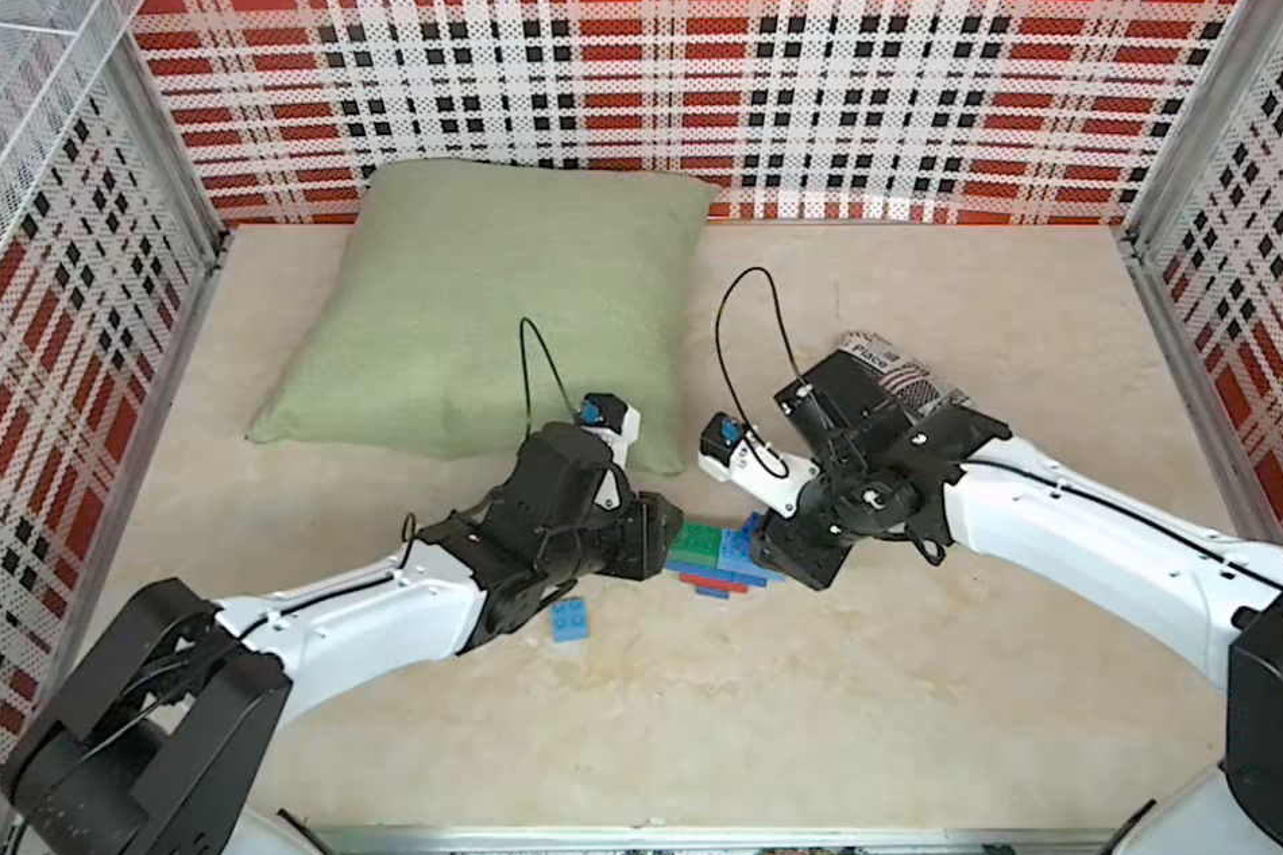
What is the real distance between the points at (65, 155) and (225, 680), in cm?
75.0
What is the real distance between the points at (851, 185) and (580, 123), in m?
0.361
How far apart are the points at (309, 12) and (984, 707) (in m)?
0.949
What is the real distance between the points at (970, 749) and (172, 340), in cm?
98.0
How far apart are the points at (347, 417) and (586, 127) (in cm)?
45.9
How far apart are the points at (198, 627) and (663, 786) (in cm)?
48.0
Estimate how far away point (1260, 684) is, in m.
0.440
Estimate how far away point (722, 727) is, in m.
0.858
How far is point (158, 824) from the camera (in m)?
0.431
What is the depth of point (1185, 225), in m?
1.204
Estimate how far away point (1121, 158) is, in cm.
120.2
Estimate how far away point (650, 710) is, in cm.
87.0
